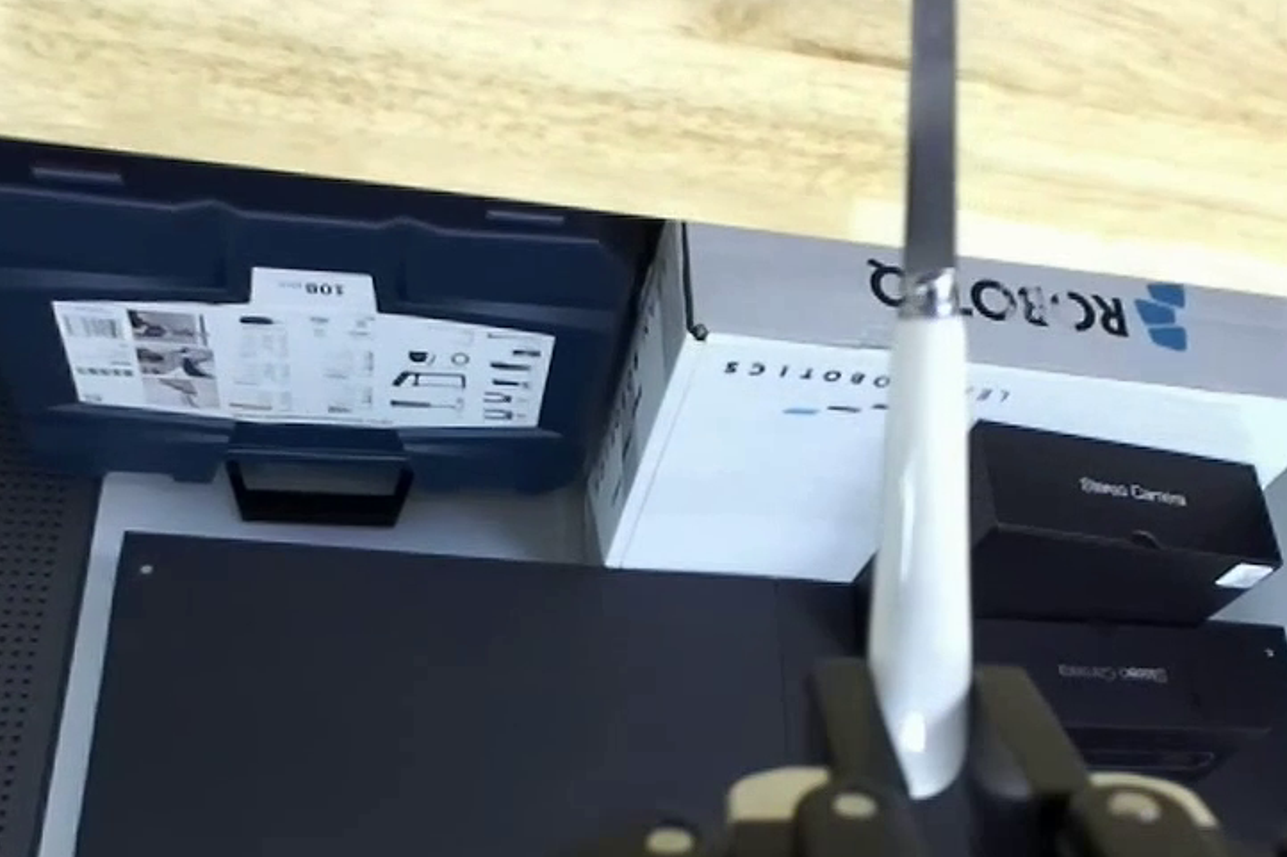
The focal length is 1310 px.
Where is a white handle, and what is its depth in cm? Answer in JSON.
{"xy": [918, 624], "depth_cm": 15.7}
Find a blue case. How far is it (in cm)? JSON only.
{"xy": [79, 227], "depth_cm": 70.0}
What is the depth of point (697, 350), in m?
0.716
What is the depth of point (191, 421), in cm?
85.8
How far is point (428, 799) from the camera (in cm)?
82.8
